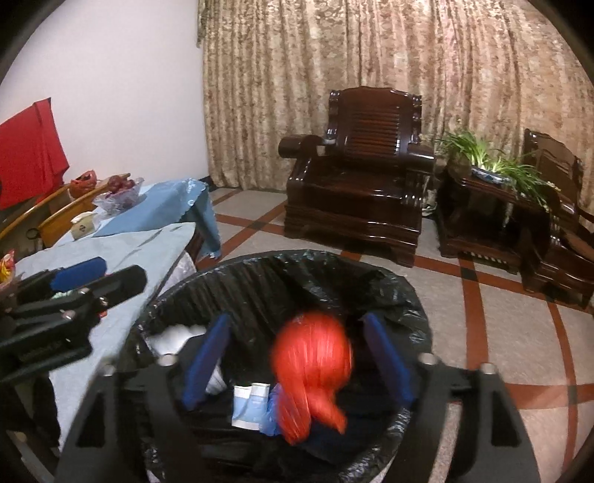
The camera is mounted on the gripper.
Q1. Compare the depth of the spot at (227, 399) and the spot at (473, 293); which is closer to the camera?
a: the spot at (473, 293)
b: the spot at (227, 399)
A1. b

Q2. Need depth of the spot at (486, 254) from the camera.
a: 104.1 centimetres
b: 326.4 centimetres
c: 152.4 centimetres
d: 223.0 centimetres
A2. a

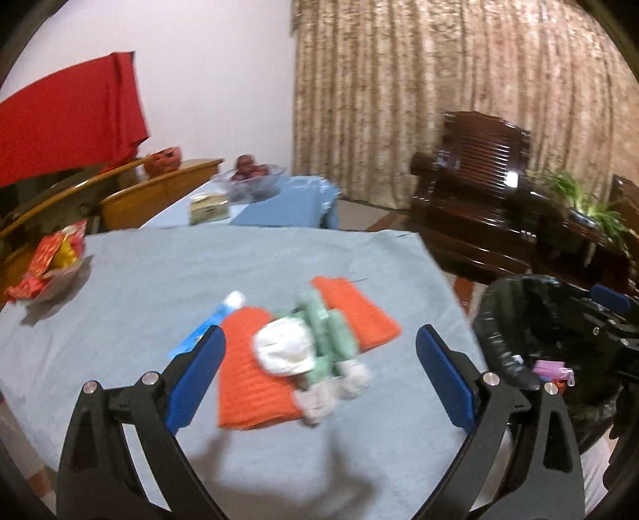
Q3. Compare the depth of the spot at (352, 134) and the spot at (289, 455); which is closer to the camera?
a: the spot at (289, 455)
b: the spot at (352, 134)
A3. a

Q4. Need depth of the spot at (130, 292) from the camera.
a: 22.7 centimetres
b: 57.3 centimetres
c: 36.1 centimetres
d: 14.3 centimetres
A4. c

